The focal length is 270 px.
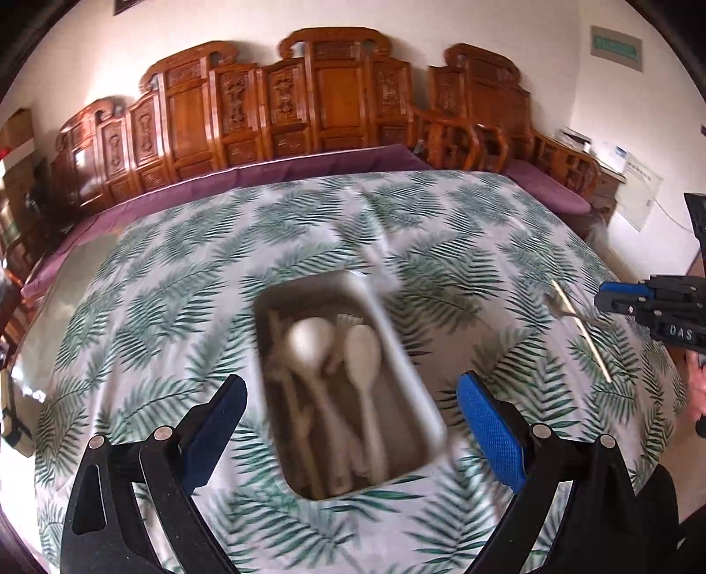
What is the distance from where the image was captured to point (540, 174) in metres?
1.035

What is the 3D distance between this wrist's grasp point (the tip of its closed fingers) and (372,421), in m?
0.123

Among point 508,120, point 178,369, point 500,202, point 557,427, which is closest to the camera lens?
point 557,427

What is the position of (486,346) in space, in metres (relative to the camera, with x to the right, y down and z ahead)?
(0.154, 0.053, 0.282)

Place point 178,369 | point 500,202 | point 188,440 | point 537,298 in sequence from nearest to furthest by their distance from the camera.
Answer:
1. point 188,440
2. point 178,369
3. point 537,298
4. point 500,202

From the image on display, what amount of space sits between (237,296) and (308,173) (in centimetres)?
72.0

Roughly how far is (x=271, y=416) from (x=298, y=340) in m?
0.074

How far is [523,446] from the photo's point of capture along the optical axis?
6.2 cm

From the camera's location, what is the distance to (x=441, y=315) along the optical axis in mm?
315

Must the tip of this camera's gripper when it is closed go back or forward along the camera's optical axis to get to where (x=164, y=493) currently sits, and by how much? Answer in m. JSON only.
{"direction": "back", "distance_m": 0.088}

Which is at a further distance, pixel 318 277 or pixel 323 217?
pixel 323 217

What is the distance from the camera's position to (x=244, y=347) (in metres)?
0.285

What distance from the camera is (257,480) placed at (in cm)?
18.9

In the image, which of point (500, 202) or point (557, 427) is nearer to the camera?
point (557, 427)

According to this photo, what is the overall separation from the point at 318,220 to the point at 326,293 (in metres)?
0.209

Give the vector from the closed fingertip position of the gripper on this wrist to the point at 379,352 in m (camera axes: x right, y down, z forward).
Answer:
(0.027, 0.018, 0.139)

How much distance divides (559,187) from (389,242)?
1158mm

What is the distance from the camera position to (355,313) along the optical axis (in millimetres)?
305

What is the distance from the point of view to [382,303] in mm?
329

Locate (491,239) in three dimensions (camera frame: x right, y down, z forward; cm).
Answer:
(24.6, -10.9, 43.0)

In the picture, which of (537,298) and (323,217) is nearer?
(537,298)

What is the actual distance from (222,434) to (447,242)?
0.417 metres

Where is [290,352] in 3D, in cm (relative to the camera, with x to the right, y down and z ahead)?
(-5.7, 4.7, 23.9)

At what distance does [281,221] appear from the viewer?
1.512 ft

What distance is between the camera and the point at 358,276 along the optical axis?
28.4 centimetres

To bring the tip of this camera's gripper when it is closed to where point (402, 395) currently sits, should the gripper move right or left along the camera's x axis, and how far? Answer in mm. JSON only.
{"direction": "right", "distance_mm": 48}

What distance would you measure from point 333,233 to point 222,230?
21.3 centimetres
